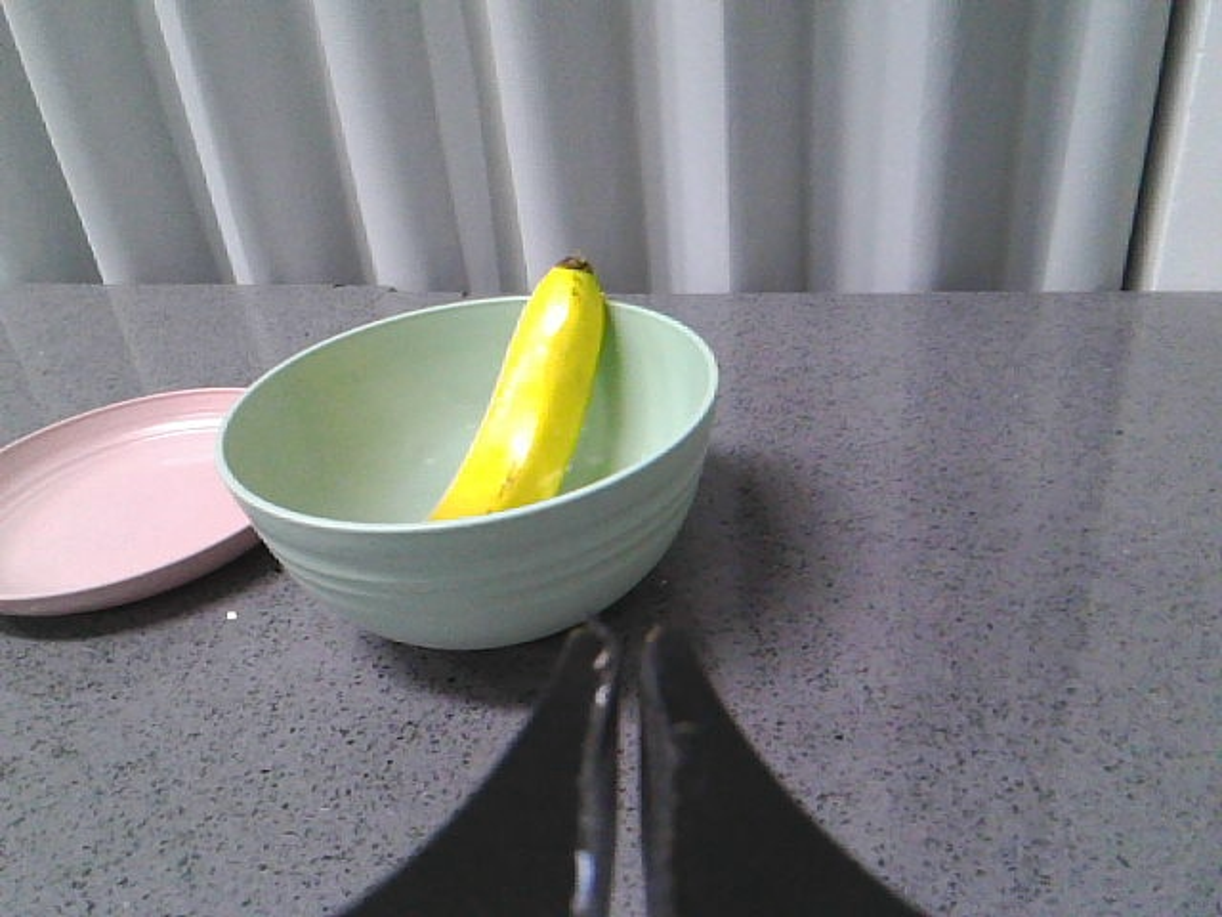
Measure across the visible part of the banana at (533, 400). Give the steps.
Physical size ≈ 4.1 cm
Opposite edges: (497, 384), (581, 422)
Size in the image = √((581 − 497)² + (422 − 384)²) = 92 px
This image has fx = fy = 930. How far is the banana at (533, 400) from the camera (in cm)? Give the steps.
Depth = focal length × physical size ÷ size in the image = 930 × 4.1 ÷ 92 = 41.4 cm
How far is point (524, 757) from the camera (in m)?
0.084
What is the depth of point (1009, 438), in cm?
48.4
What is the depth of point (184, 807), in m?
0.321
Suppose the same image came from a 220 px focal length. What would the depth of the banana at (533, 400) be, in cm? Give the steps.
Depth = focal length × physical size ÷ size in the image = 220 × 4.1 ÷ 92 = 9.8 cm
